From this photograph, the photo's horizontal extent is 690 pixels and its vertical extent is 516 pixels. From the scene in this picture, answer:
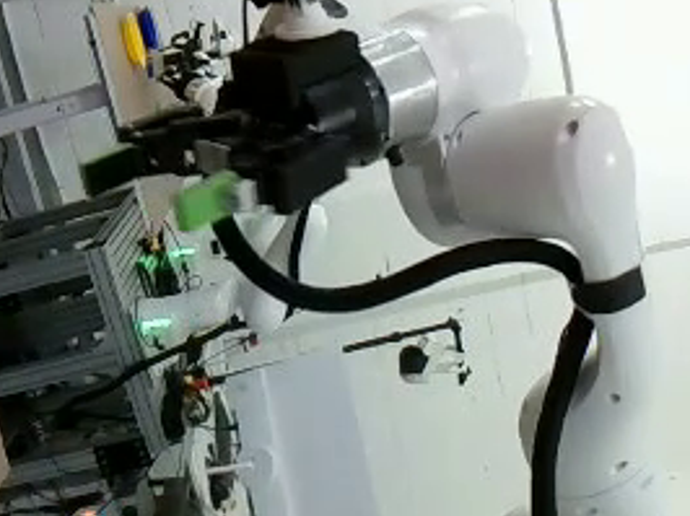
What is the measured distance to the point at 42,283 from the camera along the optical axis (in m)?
2.467

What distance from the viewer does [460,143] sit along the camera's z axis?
2.074 ft

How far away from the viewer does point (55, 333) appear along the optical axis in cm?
262.0

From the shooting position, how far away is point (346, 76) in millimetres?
569

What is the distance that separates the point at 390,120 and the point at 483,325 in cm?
353.7

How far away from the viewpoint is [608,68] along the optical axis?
395.2 centimetres

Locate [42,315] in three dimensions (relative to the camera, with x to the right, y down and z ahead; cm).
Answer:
(-86.2, 14.9, 260.3)

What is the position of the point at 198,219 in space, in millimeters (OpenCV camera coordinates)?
(-75, -21, 483)

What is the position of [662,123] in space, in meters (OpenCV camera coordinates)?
(1.401, -0.627, 4.017)

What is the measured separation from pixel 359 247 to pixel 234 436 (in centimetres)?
118.0

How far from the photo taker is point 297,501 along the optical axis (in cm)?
331.9

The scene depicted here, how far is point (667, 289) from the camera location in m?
4.219

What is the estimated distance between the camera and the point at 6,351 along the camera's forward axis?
261.2 cm

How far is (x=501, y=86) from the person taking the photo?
660 millimetres
